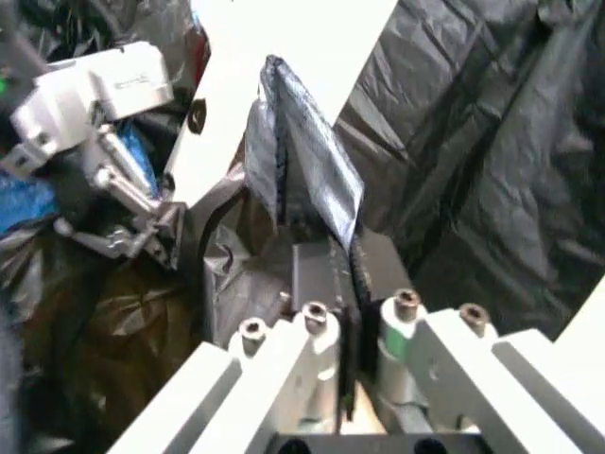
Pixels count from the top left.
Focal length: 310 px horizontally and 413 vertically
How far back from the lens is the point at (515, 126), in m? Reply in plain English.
It's roughly 0.332 m from the lens.
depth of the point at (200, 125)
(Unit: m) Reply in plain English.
That's 0.697 m.
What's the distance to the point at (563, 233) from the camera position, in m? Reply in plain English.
About 0.300 m.
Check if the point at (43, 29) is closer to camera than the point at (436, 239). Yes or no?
No
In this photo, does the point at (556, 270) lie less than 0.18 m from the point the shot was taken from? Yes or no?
No
